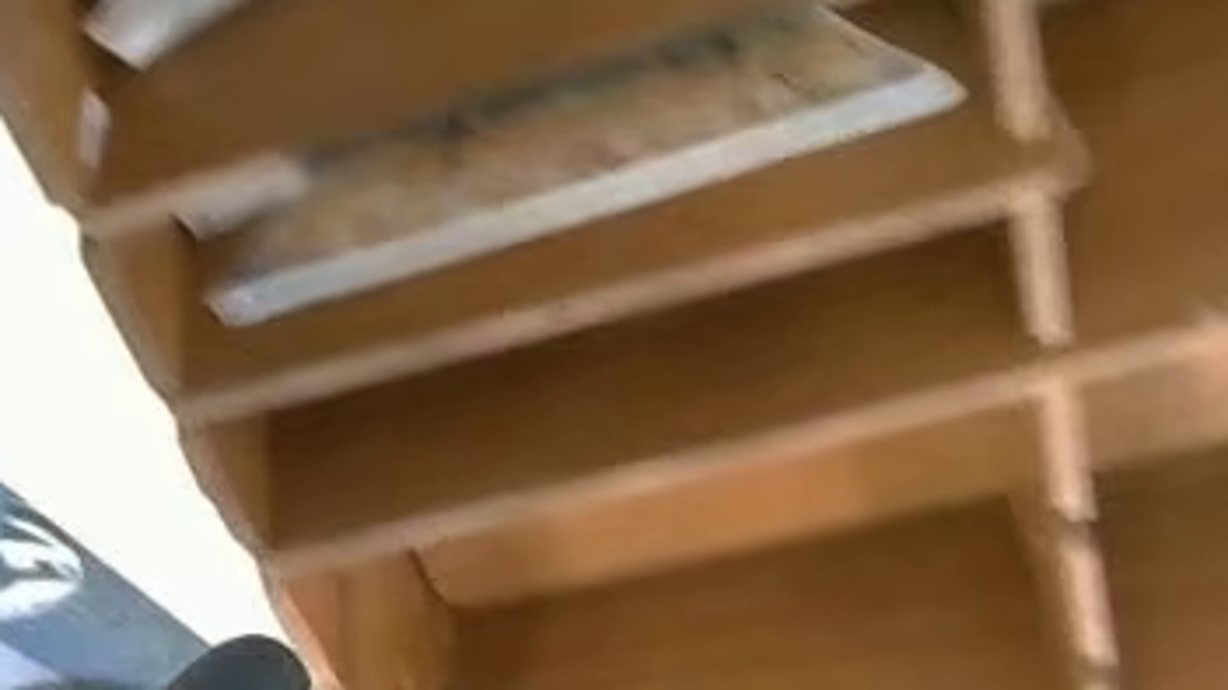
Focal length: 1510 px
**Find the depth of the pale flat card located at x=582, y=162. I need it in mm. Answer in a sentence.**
The pale flat card located at x=582, y=162 appears at a camera distance of 161 mm.

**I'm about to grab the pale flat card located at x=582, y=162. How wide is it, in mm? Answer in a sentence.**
A grasp on the pale flat card located at x=582, y=162 requires a jaw opening of about 16 mm.

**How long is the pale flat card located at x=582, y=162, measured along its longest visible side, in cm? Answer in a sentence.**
The physical length of the pale flat card located at x=582, y=162 comes to roughly 7.9 cm.

